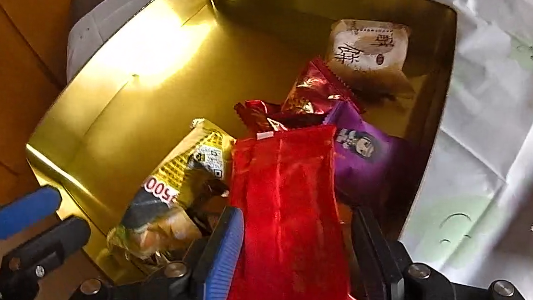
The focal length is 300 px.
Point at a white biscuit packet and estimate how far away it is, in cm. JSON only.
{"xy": [366, 52], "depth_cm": 20.0}
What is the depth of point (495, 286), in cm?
6.4
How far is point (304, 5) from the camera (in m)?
0.271
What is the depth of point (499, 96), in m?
0.203
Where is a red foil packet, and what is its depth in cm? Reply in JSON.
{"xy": [288, 295], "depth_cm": 10.5}
